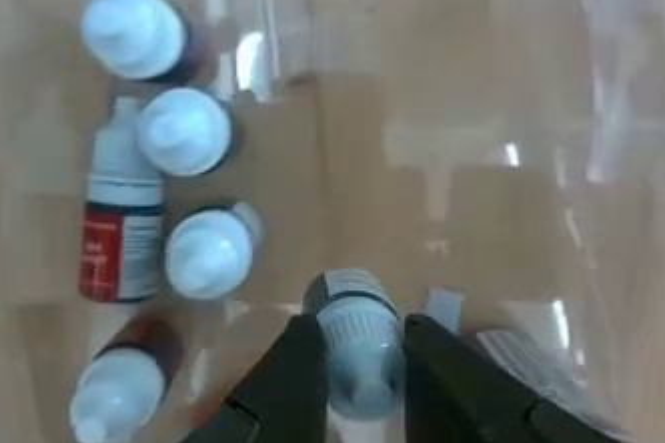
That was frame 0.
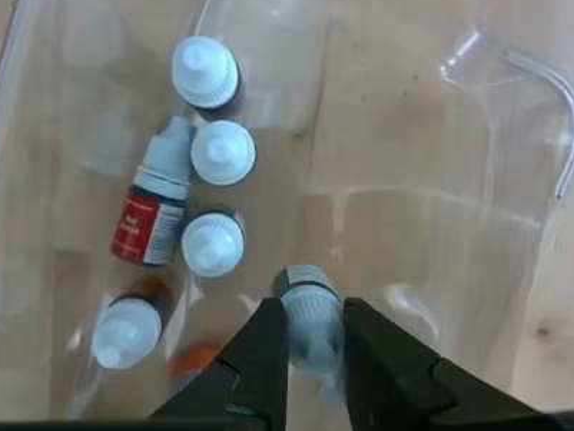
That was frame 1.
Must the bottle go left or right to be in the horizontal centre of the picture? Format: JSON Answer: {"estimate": "right"}
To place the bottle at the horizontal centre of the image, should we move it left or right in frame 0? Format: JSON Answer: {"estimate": "right"}
